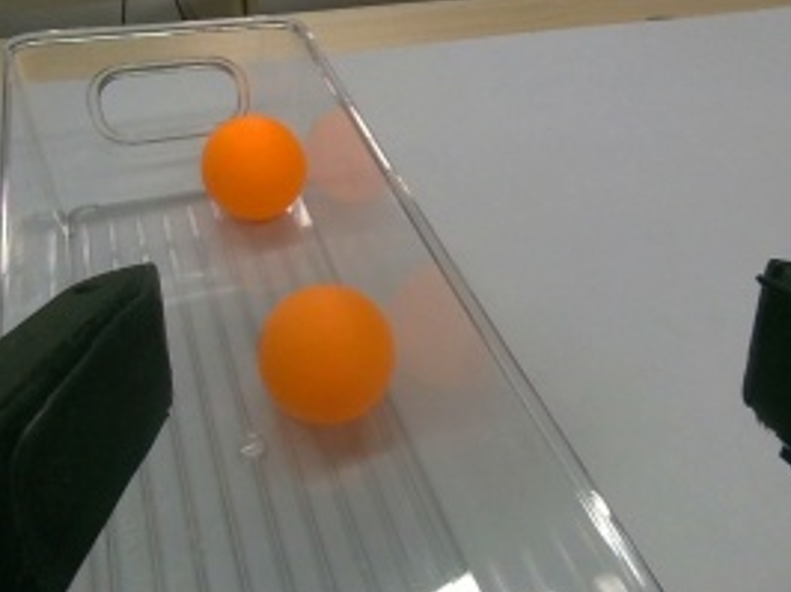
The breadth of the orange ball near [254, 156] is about 0.04 m.
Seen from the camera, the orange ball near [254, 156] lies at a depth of 0.24 m.
